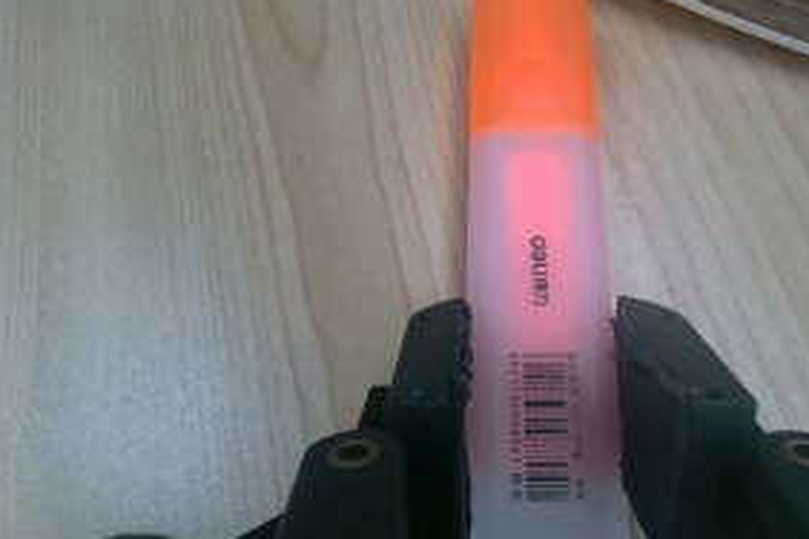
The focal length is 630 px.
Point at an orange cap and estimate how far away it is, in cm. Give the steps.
Position in the image: (535, 58)
Opposite edges: (471, 57), (592, 57)
Size in the image = 592 − 471 = 121 px
Actual size ≈ 2.0 cm
Depth = focal length × actual size ÷ size in the image = 630 × 2.0 ÷ 121 = 10.4 cm
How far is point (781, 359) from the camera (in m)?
0.114
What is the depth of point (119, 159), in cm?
13.3
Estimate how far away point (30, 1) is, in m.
0.149
